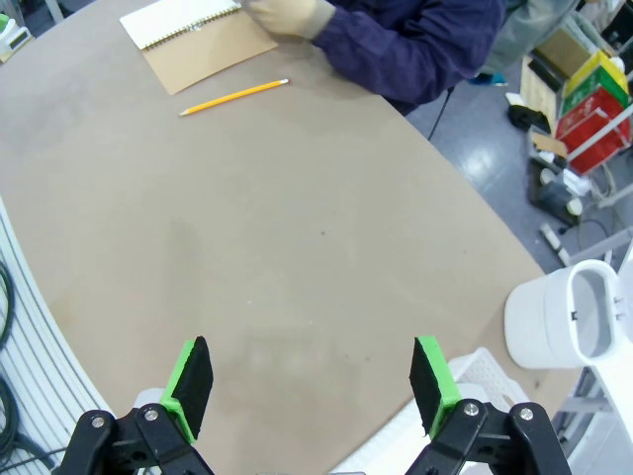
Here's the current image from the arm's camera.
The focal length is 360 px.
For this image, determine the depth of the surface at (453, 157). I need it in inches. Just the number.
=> 63.4
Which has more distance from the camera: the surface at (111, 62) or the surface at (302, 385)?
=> surface at (111, 62)
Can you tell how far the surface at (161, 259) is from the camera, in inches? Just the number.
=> 16.9
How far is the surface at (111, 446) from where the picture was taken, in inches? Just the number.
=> 3.0
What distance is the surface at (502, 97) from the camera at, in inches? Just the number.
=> 71.4
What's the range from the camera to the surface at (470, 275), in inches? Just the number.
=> 18.9
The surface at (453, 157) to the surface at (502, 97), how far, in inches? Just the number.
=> 26.6
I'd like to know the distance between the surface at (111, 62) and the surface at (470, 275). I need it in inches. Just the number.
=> 27.3
